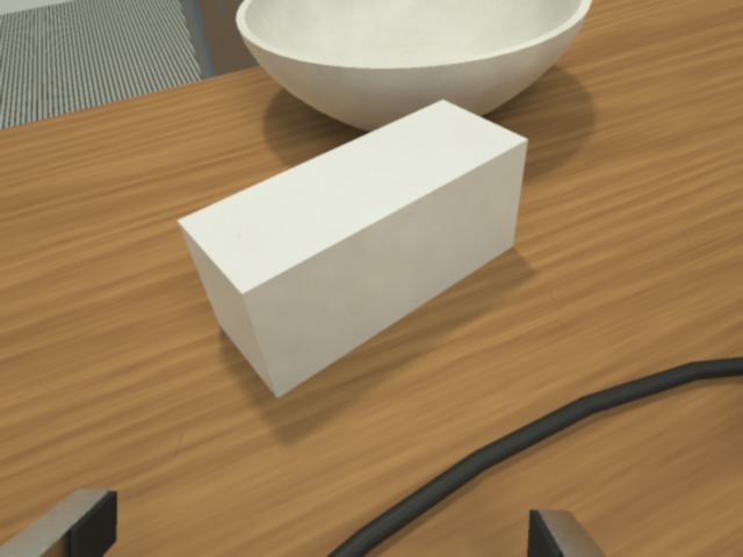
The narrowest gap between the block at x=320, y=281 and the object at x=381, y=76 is 18 millimeters.
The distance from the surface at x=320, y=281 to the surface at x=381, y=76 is 100 millimeters.
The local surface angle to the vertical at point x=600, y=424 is 90°.
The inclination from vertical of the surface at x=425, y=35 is 49°.
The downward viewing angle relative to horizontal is 44°.
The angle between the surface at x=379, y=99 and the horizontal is 61°.
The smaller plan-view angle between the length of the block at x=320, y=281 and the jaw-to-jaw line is 40°.
